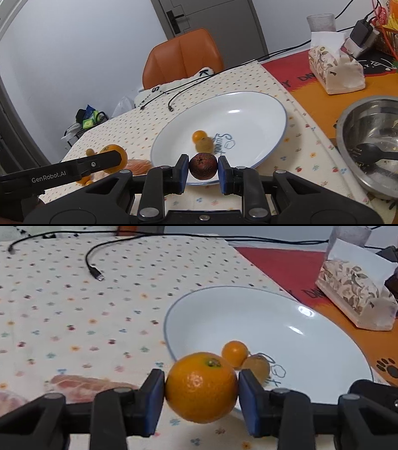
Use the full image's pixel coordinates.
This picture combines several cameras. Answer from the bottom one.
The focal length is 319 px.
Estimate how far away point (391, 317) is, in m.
0.451
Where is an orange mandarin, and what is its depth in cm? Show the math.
Pixel: (201, 386)
Opposite edges: (201, 352), (201, 424)
Span in pixels = 424 - 352 = 72 px
Physical span ~ 3.4 cm
Distance = focal length * physical span / span in pixels = 319 * 3.4 / 72 = 15.1 cm
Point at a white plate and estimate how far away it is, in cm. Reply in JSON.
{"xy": [309, 327], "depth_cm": 35.4}
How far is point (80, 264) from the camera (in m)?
0.422
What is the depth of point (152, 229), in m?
1.891
